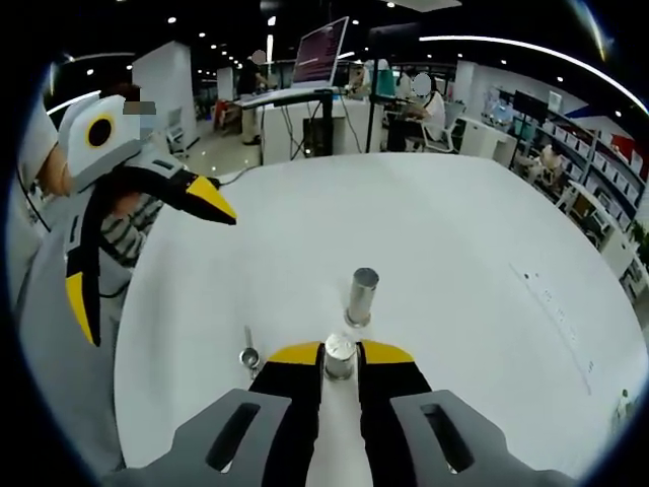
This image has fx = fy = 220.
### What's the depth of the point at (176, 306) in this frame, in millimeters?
195 mm.

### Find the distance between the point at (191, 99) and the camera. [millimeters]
2773 mm.

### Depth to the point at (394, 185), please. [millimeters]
413 mm.

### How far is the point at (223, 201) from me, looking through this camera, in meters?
0.142 m.

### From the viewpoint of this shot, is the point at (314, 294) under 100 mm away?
No.

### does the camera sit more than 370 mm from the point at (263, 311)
No.

